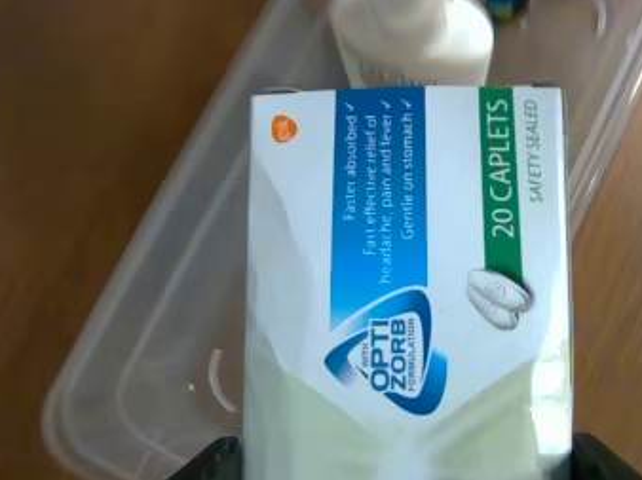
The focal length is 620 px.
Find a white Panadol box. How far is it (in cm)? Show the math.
Position in the image: (411, 380)
Opposite edges: (247, 339), (568, 337)
Apparent size = √((568 − 247)² + (339 − 337)²) = 321 px
True size ≈ 4.8 cm
Distance from the camera = focal length × true size / apparent size = 620 × 4.8 / 321 = 9.3 cm
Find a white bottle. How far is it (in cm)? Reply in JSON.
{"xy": [411, 23], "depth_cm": 20.8}
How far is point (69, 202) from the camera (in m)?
0.318
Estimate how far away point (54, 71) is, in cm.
33.0
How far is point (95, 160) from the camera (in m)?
0.322
